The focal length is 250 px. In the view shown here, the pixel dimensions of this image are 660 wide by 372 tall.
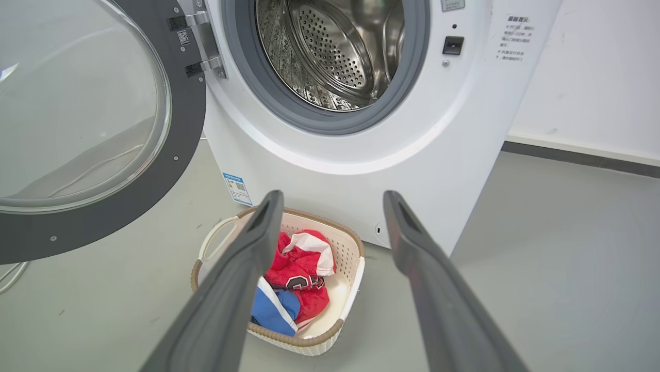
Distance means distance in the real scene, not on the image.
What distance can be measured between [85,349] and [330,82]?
90.7 cm

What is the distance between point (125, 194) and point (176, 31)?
0.28 m

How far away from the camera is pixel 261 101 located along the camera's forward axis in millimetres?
515

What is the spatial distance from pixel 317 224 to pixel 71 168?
427 mm

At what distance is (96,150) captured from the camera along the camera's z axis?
385 millimetres

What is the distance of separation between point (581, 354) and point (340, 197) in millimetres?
567

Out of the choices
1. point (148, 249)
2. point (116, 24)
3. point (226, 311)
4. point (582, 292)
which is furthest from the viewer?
point (148, 249)

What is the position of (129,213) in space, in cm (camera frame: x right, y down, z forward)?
(-35.0, 5.3, 44.2)

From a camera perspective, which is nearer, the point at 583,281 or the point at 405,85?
the point at 405,85

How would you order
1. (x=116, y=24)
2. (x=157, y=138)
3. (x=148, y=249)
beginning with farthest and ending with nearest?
(x=148, y=249)
(x=157, y=138)
(x=116, y=24)

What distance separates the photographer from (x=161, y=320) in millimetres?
550

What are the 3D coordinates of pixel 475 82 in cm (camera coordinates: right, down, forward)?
(19.4, -13.1, 32.8)

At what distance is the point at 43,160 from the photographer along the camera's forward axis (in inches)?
13.38

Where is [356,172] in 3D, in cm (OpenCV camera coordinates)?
(5.7, -2.1, 50.8)

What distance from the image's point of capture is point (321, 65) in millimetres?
796

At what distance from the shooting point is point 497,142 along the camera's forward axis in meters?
0.36

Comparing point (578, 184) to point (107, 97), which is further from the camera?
point (578, 184)

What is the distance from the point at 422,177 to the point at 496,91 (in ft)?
0.58

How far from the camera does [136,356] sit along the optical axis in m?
0.50

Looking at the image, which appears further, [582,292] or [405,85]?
[582,292]

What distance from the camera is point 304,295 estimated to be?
532 mm

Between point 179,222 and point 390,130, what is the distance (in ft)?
2.28

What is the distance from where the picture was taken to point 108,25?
0.34m
